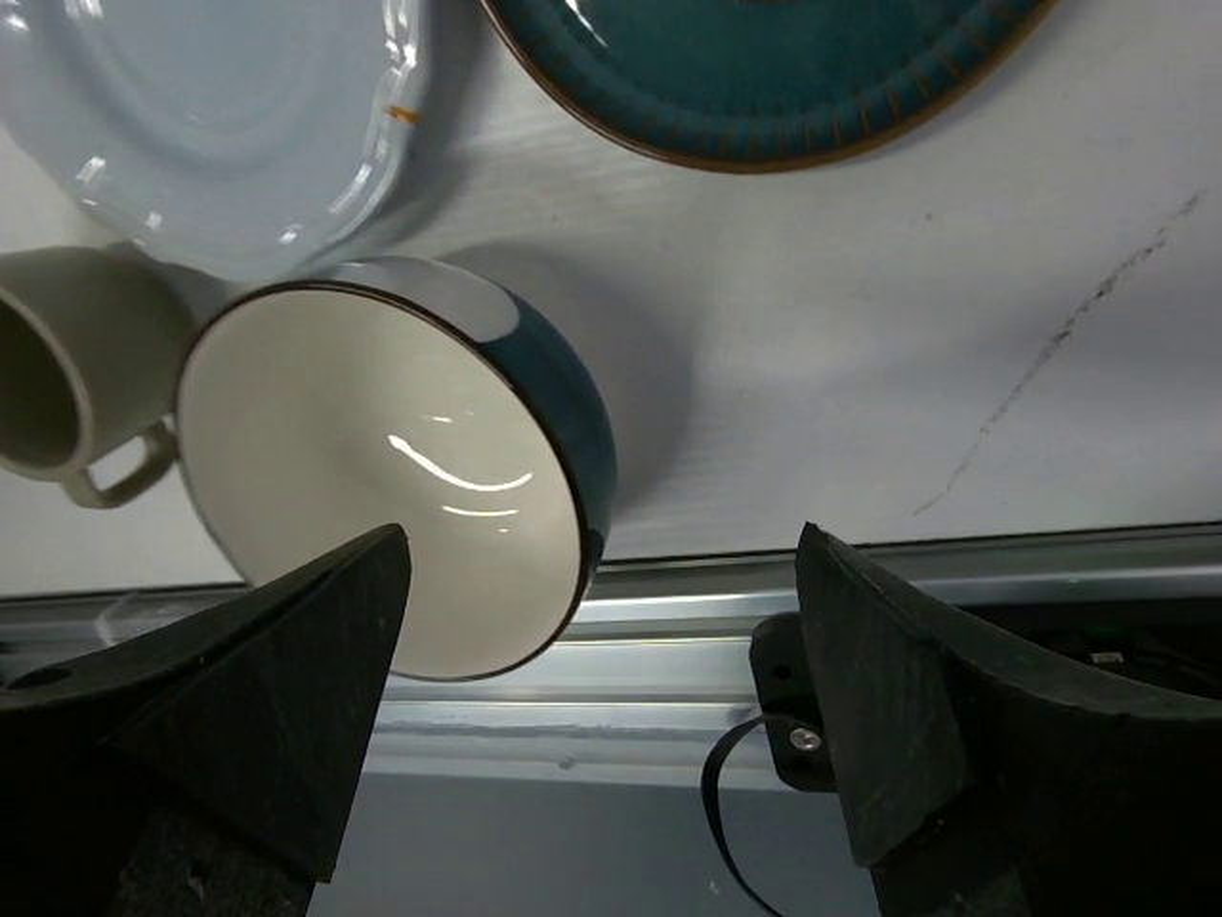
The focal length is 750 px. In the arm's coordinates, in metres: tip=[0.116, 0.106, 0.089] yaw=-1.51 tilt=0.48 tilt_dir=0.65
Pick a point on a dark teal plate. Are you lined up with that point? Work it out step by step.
Dark teal plate: pixel (707, 85)
Going straight down, the gripper lands at: (688, 393)
Error right in the image ≈ 0.003 m
Error up in the image ≈ 0.081 m
Image right, in the arm's axes = (cos(yaw), sin(yaw)) = (cos(-1.51), sin(-1.51)) = (0.061, -0.998)
Image up, in the arm's axes = (-sin(yaw), cos(yaw)) = (0.998, 0.061)
Move = error right × image right + error up × image up = 0.003 × (0.061, -0.998) + 0.081 × (0.998, 0.061) = (0.081, 0.002) m
New position = tip + move = (0.116, 0.106) + (0.081, 0.002) = (0.197, 0.108) m
Distance to move = √(0.081² + 0.002²) = 0.081 m
Lined up (within 0.02 m)? 0.081 ≥ 0.02, so no
